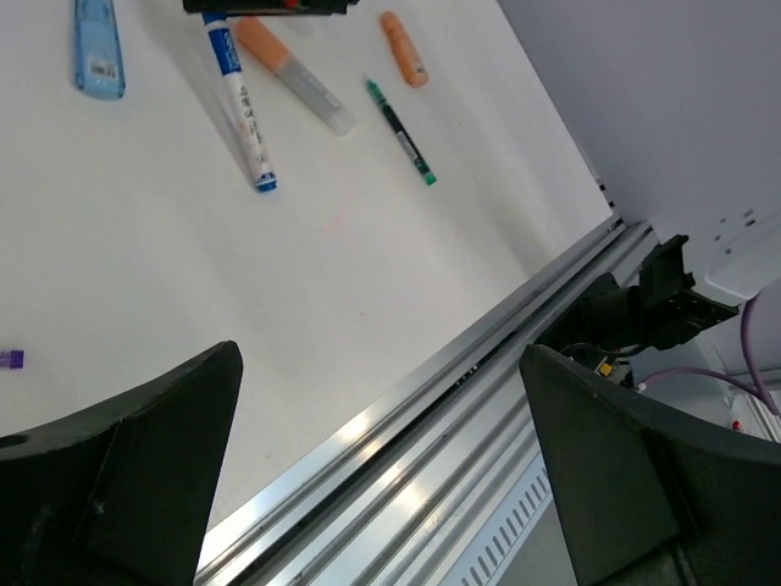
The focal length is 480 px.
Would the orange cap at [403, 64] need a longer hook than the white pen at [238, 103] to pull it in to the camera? yes
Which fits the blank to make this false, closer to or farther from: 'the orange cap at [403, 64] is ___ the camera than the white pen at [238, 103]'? closer to
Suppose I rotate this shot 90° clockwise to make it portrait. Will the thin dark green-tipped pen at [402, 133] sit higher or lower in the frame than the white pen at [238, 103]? lower
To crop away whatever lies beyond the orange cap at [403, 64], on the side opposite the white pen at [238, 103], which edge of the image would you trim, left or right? right
